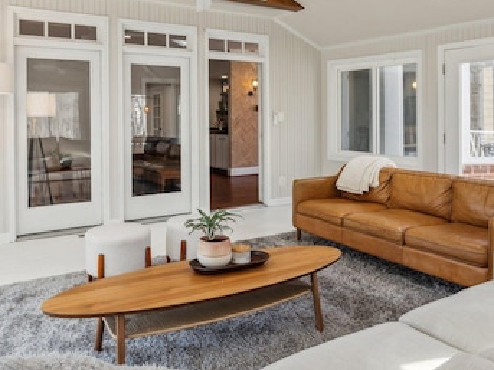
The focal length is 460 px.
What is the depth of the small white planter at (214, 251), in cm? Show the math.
Edges: (197, 251), (232, 251)
Real size ≈ 20.8 cm
Size in pixels = 232 − 197 = 35 px
Depth = focal length × real size ÷ size in pixels = 460 × 20.8 ÷ 35 = 273.4 cm
